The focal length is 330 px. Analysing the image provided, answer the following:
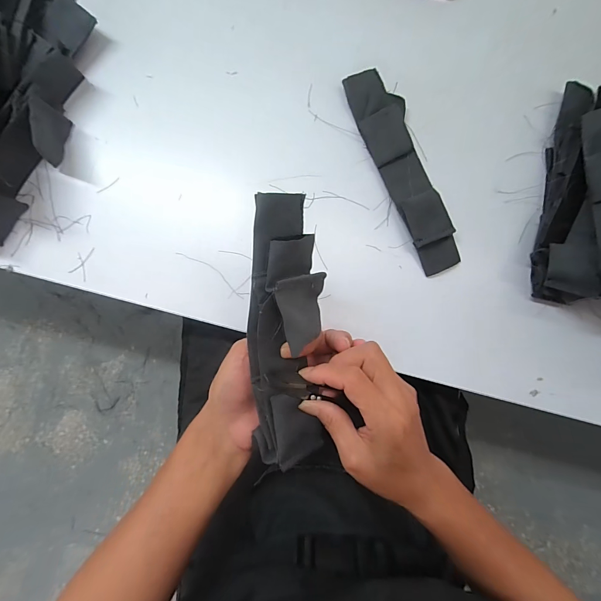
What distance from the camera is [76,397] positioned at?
3.699ft

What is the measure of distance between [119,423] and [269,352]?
1.12 metres

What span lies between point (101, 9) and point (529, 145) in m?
0.50

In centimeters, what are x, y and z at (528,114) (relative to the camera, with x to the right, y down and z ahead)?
(26.5, -21.6, 37.2)

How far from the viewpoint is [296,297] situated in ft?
0.73

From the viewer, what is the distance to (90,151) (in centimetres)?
34.9

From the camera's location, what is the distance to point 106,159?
1.150ft

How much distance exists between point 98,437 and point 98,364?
0.24 m

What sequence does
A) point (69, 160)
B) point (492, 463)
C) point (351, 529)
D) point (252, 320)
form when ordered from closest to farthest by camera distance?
point (252, 320) < point (351, 529) < point (69, 160) < point (492, 463)

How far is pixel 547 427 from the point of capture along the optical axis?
106.1 centimetres

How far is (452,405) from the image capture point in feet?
1.48

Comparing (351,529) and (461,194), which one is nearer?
(351,529)

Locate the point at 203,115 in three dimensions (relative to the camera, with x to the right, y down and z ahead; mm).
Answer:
(-107, -205, 359)

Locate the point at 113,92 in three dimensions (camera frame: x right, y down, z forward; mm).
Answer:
(-202, -226, 353)

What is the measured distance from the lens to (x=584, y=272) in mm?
307

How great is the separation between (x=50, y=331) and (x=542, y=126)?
1.38 m

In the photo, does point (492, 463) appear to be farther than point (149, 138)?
Yes

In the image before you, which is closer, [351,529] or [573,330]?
[351,529]

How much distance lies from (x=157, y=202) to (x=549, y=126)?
44.9cm

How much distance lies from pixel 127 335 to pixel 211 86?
0.97m

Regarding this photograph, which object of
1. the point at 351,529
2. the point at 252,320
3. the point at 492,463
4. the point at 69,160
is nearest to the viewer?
the point at 252,320

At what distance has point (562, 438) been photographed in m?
1.06

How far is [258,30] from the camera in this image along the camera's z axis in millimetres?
363
